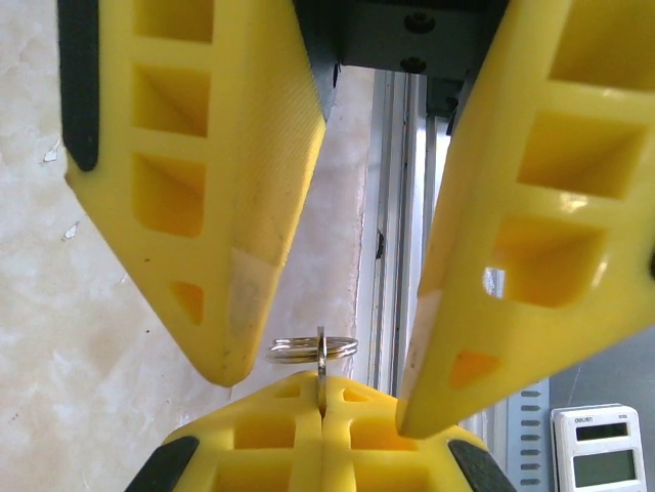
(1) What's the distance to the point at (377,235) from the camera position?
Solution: 30.3 centimetres
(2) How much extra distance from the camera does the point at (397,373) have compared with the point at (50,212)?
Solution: 4.1 centimetres
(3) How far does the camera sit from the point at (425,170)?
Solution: 32.0 centimetres
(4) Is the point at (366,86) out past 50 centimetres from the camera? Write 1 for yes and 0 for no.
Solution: 0
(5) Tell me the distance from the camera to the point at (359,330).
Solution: 29.0 centimetres
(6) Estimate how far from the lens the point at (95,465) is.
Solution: 24.0 centimetres
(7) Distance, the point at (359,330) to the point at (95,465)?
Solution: 18.6 centimetres
